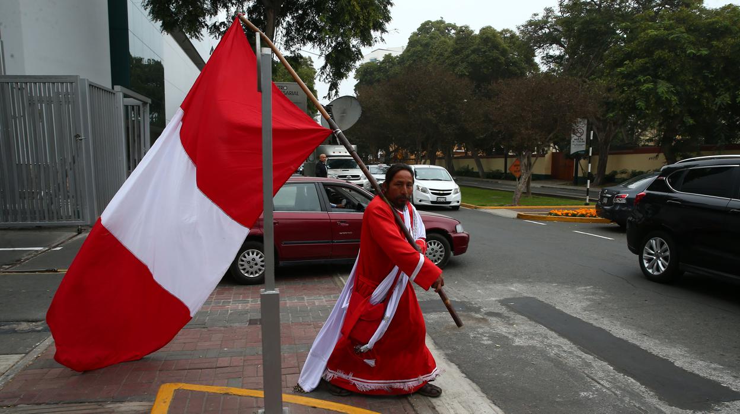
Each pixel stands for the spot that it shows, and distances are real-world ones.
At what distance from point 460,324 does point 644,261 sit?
5.22 m

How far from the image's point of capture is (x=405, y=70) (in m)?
35.2

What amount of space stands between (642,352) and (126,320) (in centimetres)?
443

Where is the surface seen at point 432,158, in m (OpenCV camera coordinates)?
(5.42, -4.18, 44.97)

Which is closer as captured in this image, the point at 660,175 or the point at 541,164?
the point at 660,175

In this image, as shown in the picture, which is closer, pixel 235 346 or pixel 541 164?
pixel 235 346

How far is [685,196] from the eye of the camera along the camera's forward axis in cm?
701

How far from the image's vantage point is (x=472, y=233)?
12336 mm

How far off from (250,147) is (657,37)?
2684 centimetres

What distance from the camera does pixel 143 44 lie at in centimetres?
2119

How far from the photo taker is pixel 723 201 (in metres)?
6.46

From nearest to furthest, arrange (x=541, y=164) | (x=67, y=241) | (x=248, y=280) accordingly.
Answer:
(x=248, y=280), (x=67, y=241), (x=541, y=164)

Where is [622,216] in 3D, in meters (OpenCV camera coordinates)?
(6.17, 0.24, 12.70)

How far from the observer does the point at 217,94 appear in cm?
333

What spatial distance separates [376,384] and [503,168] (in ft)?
150

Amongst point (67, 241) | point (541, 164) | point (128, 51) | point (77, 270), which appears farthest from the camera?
point (541, 164)

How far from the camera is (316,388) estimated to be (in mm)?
3850

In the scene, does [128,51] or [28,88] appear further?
[128,51]

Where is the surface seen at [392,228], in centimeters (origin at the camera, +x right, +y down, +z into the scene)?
(15, 14, 345)

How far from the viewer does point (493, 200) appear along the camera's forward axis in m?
22.7

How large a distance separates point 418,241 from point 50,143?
29.4ft

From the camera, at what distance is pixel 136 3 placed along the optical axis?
66.7ft

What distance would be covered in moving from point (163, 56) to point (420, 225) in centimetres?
2575
